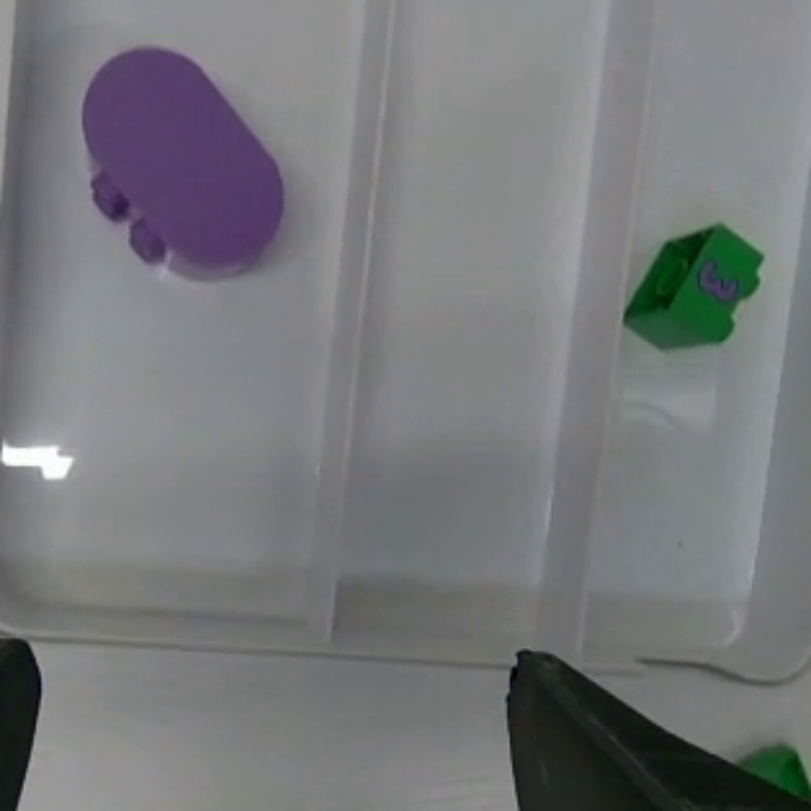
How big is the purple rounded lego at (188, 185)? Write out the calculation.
True size ≈ 6.4 cm
Endpoints: (97, 75), (254, 263)
Size in pixels = √((254 − 97)² + (263 − 75)²) = 245 px
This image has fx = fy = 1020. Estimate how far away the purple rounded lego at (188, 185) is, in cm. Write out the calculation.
Depth = focal length × true size / size in pixels = 1020 × 6.4 / 245 = 26.6 cm
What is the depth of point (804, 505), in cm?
33.5
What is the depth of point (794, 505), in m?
0.340
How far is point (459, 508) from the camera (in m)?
0.333
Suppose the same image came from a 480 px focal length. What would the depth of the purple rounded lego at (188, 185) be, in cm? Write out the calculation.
Depth = focal length × true size / size in pixels = 480 × 6.4 / 245 = 12.5 cm
